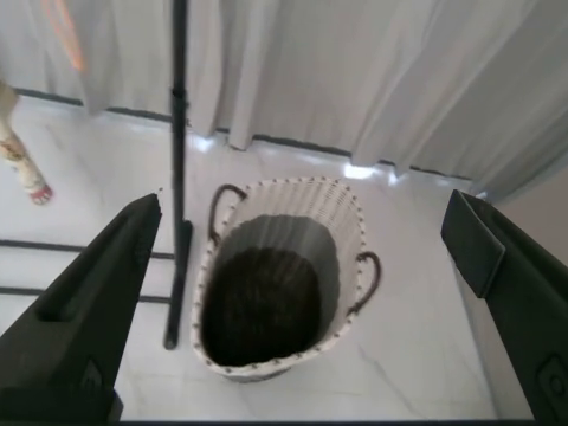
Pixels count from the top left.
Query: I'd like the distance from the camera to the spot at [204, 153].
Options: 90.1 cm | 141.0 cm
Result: 141.0 cm
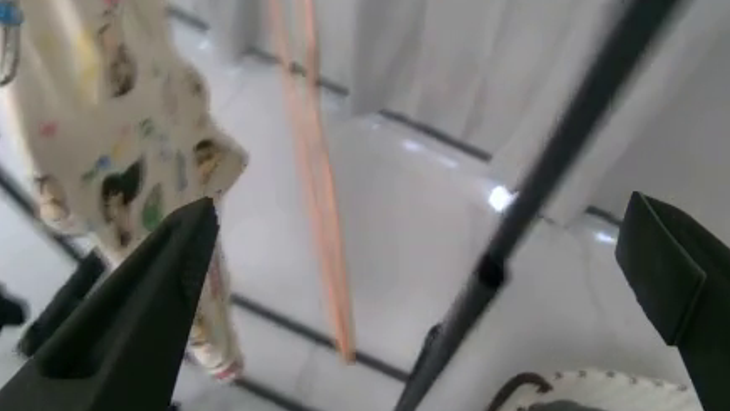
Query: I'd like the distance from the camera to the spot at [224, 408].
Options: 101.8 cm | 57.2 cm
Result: 101.8 cm
